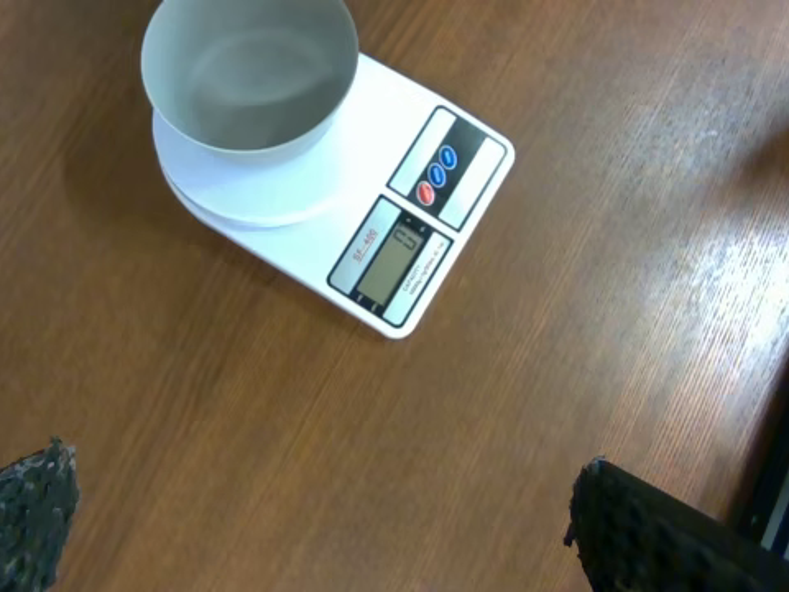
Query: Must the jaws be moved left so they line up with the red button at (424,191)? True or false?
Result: False
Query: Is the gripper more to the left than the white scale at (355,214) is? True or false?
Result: True
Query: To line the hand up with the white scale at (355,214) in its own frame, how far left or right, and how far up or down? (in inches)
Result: 0.6 right, 1.2 down
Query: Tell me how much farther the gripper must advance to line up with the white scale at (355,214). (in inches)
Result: 10.1
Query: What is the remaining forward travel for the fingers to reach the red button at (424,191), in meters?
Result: 0.268
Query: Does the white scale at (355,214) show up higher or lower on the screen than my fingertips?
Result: Higher
